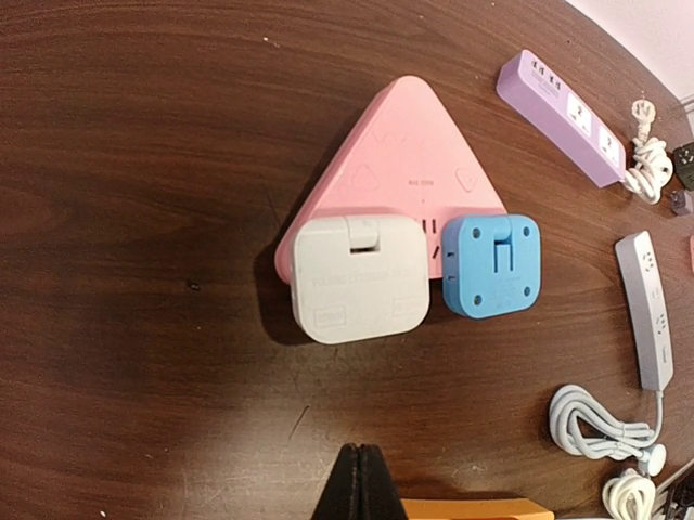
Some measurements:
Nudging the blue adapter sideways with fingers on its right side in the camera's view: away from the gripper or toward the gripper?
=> toward the gripper
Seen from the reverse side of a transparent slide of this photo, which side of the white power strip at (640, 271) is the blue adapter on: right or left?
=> right
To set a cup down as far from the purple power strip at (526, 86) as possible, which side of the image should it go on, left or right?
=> left
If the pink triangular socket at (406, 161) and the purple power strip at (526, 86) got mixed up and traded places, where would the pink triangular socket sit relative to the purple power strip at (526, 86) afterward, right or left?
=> right
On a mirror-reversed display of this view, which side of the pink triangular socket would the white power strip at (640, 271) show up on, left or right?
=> left
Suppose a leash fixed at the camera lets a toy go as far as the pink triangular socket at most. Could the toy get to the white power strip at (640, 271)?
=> no
